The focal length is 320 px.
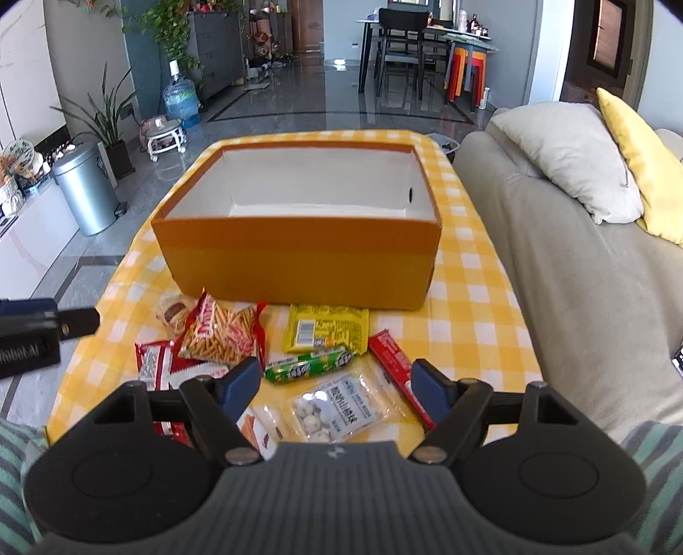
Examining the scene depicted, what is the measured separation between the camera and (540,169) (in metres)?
0.62

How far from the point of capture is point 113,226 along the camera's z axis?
3.982 ft

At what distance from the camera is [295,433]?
10.41 inches

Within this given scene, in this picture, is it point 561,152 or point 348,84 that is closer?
point 561,152

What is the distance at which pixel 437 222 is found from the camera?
0.27m

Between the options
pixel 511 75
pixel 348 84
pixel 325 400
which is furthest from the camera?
pixel 348 84

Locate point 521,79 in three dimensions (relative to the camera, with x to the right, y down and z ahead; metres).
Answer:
(1.378, -1.570, 1.717)

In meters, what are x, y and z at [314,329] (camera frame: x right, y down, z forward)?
(-0.024, 0.043, 0.333)

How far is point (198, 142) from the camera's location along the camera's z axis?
1833 millimetres

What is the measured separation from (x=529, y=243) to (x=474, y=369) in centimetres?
37.4

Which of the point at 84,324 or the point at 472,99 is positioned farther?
the point at 472,99

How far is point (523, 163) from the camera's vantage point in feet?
2.24

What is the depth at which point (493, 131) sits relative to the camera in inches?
32.20

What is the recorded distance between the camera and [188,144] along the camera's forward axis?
1.82 meters

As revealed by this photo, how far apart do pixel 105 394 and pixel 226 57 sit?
344.8cm

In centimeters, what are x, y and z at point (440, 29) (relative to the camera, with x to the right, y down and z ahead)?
(92.3, -231.6, 204.9)

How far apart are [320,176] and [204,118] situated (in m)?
2.42

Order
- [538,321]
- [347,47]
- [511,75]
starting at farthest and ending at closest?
[347,47] > [511,75] > [538,321]

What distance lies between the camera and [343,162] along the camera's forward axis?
446 millimetres

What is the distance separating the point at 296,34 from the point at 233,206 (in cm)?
578.4

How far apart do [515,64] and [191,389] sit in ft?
9.22

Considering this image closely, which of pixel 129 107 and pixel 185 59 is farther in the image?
pixel 185 59

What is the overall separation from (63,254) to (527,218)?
1.79 meters
